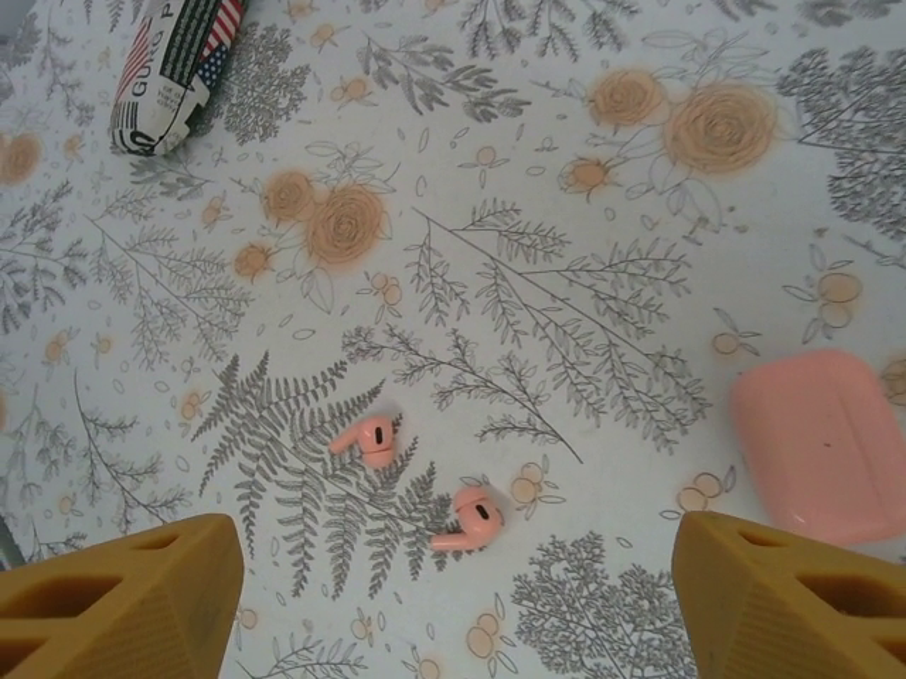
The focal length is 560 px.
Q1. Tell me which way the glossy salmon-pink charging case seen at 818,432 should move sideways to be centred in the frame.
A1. left

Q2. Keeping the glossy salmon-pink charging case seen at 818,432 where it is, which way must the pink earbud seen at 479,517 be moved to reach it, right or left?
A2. right

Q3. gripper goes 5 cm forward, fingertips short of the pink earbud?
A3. yes

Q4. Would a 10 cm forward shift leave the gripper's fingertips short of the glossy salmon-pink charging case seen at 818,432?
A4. no

